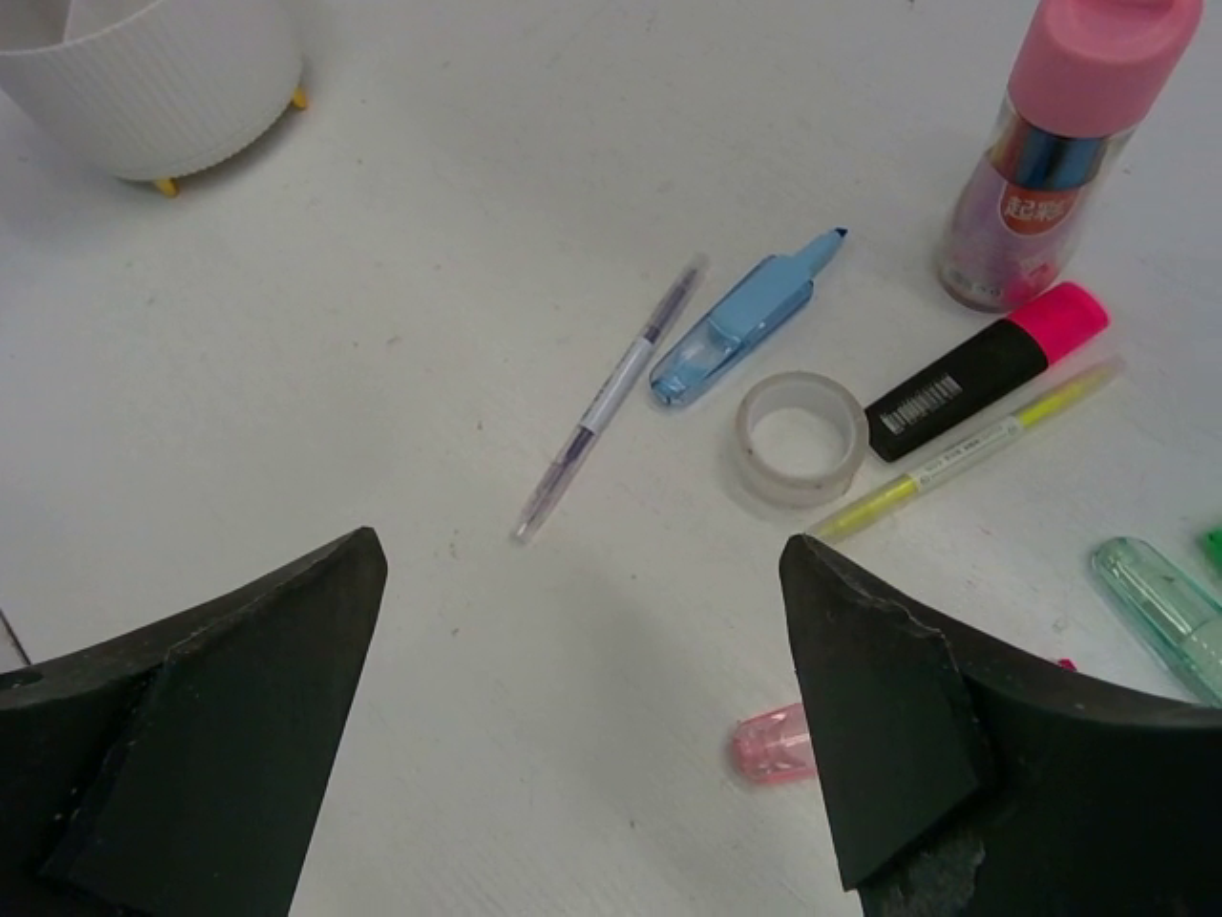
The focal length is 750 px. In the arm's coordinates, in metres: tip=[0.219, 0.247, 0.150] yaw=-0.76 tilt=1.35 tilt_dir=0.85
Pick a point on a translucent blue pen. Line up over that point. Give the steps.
Translucent blue pen: at (634, 362)
Where the gripper would land: (649, 684)
Offset right in the image ≈ -0.004 m
Offset up in the image ≈ 0.134 m
Image right, in the arm's axes = (cos(yaw), sin(yaw)) = (cos(-0.76), sin(-0.76)) = (0.725, -0.689)
Image up, in the arm's axes = (-sin(yaw), cos(yaw)) = (0.689, 0.725)
Move = offset right · image right + offset up · image up = -0.004 · (0.725, -0.689) + 0.134 · (0.689, 0.725) = (0.089, 0.100) m
Target = tip + move = (0.219, 0.247) + (0.089, 0.100) = (0.308, 0.347) m
Distance to move = √(0.089² + 0.100²) = 0.134 m
Already lined up (within 0.02 m)? 0.134 ≥ 0.02, so no
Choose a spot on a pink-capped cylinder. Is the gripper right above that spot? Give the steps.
Pink-capped cylinder: at (1096, 62)
Where the gripper would land: (649, 684)
Offset right in the image ≈ 0.140 m
Offset up in the image ≈ 0.146 m
Image right, in the arm's axes = (cos(yaw), sin(yaw)) = (cos(-0.76), sin(-0.76)) = (0.725, -0.689)
Image up, in the arm's axes = (-sin(yaw), cos(yaw)) = (0.689, 0.725)
Move = offset right · image right + offset up · image up = 0.140 · (0.725, -0.689) + 0.146 · (0.689, 0.725) = (0.202, 0.009) m
Target = tip + move = (0.219, 0.247) + (0.202, 0.009) = (0.421, 0.256) m
Distance to move = √(0.202² + 0.009²) = 0.202 m
Lined up (within 0.02 m)? 0.202 ≥ 0.02, so no
